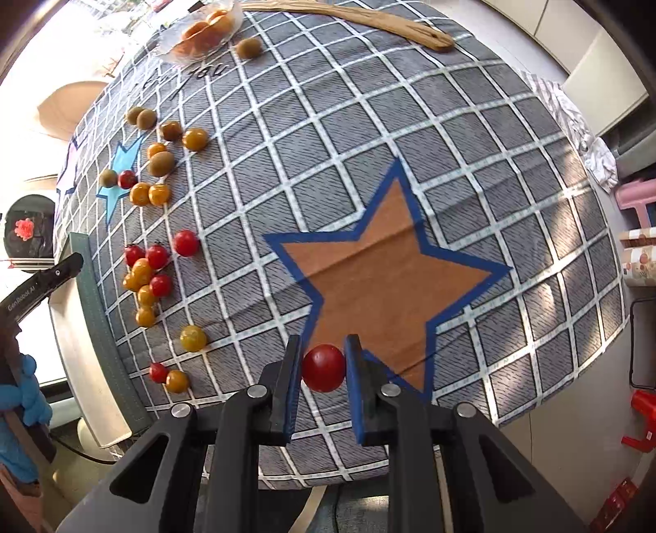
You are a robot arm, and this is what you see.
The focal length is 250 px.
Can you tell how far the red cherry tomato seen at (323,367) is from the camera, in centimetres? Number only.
10.9
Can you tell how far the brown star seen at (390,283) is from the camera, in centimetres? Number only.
15.1
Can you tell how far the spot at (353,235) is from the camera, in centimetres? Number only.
15.7
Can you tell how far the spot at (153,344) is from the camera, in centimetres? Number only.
20.7
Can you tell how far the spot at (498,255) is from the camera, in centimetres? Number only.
13.2
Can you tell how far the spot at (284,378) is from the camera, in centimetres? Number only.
8.4
